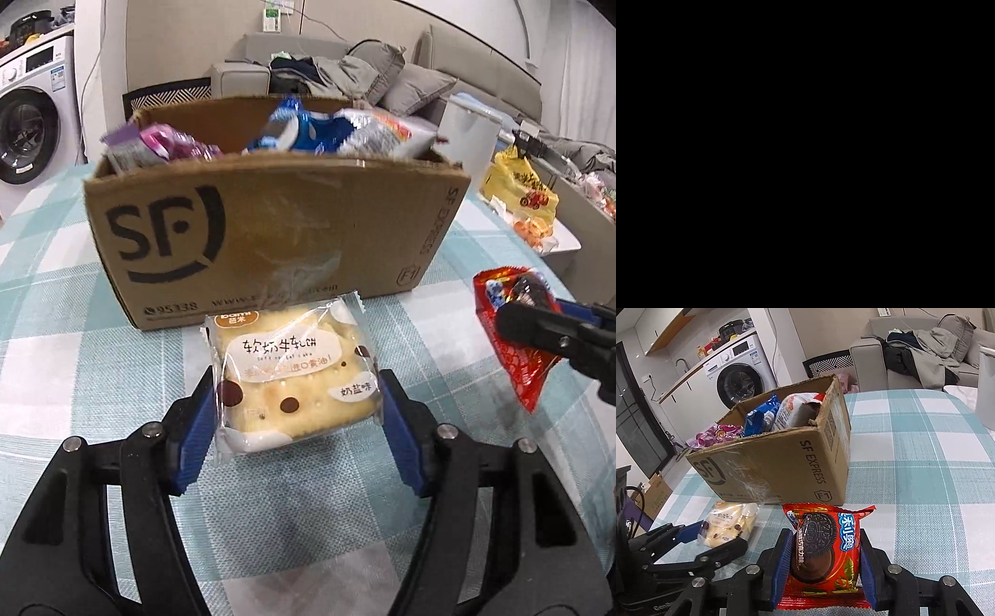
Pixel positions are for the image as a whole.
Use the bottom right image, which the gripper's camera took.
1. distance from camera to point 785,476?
approximately 0.19m
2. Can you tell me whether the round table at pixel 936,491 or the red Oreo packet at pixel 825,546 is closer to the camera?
the red Oreo packet
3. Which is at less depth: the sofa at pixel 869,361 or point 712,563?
point 712,563
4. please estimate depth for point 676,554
approximately 0.23m
